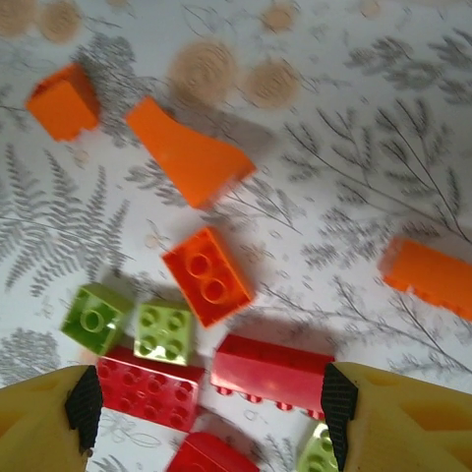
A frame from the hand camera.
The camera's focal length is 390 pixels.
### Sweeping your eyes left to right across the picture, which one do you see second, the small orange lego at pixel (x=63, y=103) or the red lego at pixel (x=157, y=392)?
the red lego

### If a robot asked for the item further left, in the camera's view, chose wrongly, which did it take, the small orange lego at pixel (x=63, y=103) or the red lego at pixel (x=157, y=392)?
the red lego

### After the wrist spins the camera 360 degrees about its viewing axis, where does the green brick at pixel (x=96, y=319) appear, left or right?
left

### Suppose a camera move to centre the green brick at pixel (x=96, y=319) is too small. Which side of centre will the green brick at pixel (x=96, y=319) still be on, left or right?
left

